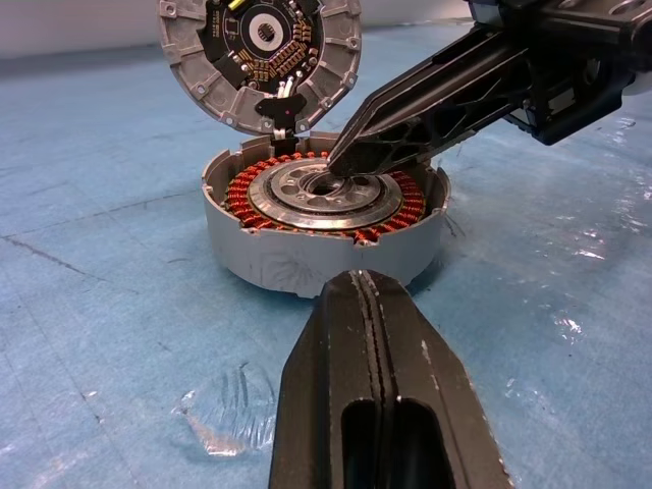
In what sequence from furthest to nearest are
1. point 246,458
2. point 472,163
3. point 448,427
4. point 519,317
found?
point 472,163 > point 519,317 > point 246,458 > point 448,427

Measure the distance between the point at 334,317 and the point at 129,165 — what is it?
205 millimetres

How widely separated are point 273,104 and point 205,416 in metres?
0.133

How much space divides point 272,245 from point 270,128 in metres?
0.077

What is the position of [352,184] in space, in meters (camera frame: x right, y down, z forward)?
(0.011, -0.024, 0.157)

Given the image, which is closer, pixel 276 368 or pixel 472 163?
pixel 276 368

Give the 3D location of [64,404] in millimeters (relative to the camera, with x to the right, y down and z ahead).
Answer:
(-70, 43, 108)

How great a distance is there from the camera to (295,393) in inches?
2.56

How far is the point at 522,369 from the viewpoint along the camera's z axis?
12.3cm

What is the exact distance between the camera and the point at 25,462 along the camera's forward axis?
95mm

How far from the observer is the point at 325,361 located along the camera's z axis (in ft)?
0.216

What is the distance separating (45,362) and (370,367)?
4.21 inches

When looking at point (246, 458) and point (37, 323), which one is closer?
point (246, 458)

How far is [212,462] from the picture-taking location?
0.097 meters

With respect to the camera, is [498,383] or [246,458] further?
[498,383]

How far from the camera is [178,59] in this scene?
157 mm

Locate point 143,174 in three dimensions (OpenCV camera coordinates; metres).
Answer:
(-0.101, -0.041, 0.225)

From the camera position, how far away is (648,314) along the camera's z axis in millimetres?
145

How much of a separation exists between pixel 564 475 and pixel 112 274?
15.7 cm

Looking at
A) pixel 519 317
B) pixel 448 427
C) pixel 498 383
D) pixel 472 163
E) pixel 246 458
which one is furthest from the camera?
pixel 472 163

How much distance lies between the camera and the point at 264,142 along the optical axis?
0.595 ft

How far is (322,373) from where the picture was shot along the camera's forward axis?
64 mm

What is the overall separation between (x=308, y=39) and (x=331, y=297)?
5.67 inches
